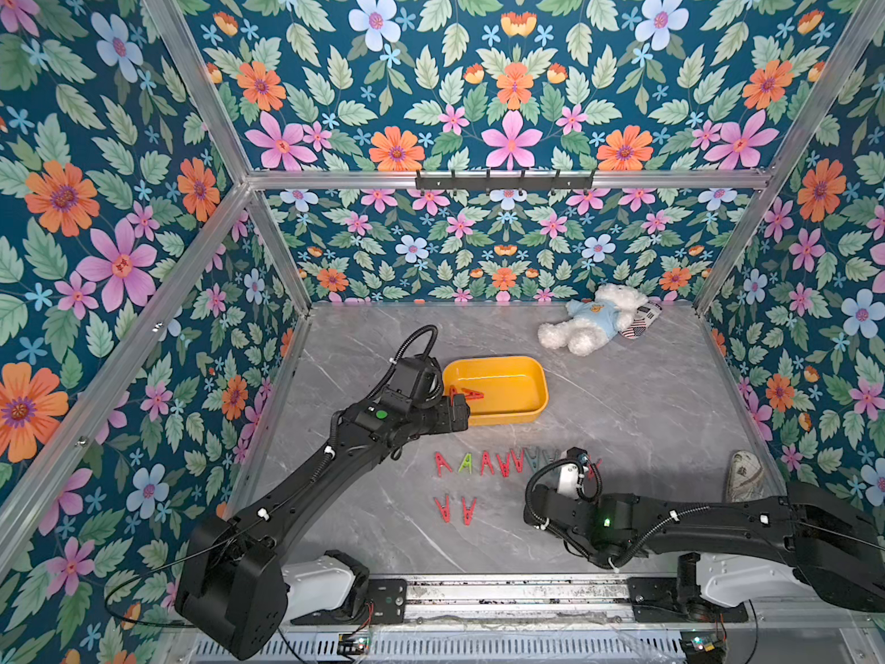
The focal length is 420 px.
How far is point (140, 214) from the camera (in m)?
0.69
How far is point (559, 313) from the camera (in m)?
1.21
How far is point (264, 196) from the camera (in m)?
1.00
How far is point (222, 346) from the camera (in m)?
0.91
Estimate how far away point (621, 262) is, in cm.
115.9
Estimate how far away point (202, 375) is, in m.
0.84
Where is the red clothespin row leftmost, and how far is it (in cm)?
(441, 461), 91.9 cm
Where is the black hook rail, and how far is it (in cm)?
(454, 182), 93.8 cm
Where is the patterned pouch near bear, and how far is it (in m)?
(645, 314), 1.159 m
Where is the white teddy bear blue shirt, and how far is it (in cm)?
(591, 323), 108.0 cm
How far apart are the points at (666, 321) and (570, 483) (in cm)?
66.6
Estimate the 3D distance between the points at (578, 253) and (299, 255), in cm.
75.9
